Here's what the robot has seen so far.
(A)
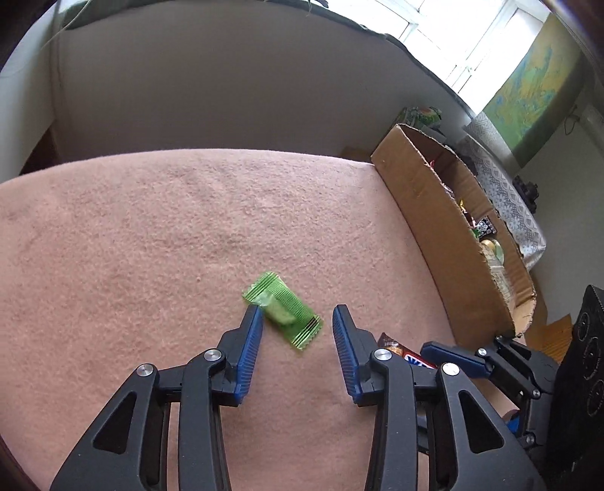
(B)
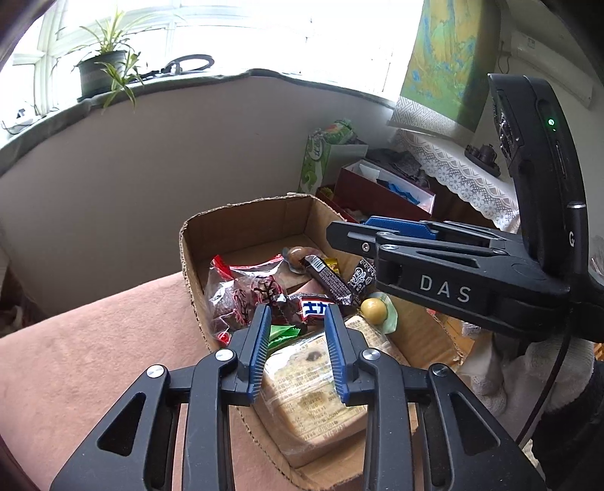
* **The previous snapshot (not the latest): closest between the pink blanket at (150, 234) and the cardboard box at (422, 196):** the pink blanket
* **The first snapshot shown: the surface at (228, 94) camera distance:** 478 mm
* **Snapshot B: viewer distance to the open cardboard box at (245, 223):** 262 mm
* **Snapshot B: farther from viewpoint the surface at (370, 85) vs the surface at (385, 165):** the surface at (370, 85)
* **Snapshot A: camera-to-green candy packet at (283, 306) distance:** 132 mm
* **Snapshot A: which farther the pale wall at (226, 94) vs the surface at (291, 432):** the pale wall at (226, 94)
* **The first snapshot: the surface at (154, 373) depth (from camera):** 64 mm
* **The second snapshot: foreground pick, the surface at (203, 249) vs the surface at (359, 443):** the surface at (359, 443)
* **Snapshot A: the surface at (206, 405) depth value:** 55 mm
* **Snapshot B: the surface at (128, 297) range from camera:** 207 mm
